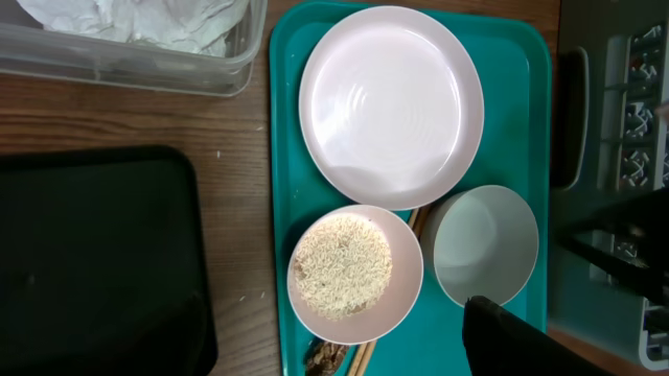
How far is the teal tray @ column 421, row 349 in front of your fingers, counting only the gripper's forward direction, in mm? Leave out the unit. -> 178
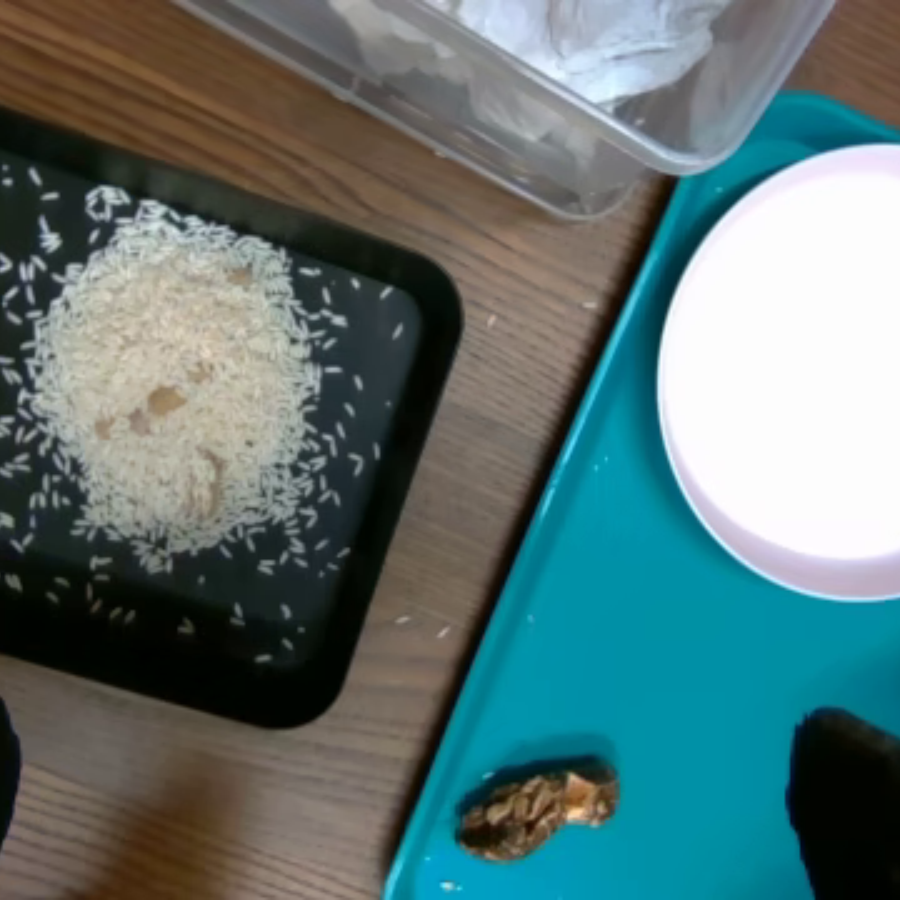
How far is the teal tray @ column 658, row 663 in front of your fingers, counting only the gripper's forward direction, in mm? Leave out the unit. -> 208
